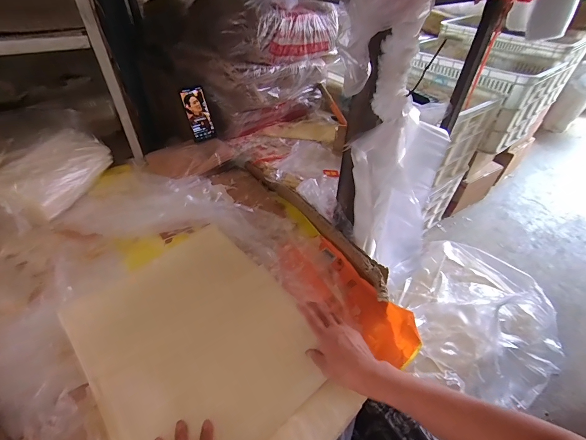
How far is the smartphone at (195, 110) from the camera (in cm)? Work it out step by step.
Edges: (189, 88), (206, 140)
True span across the line of sight ≈ 16.6 cm
Span in pixels = √((206 − 189)² + (140 − 88)²) = 55 px
Focal length ≈ 290 px
Distance from the camera = focal length × true span ÷ span in pixels = 290 × 16.6 ÷ 55 = 87.5 cm
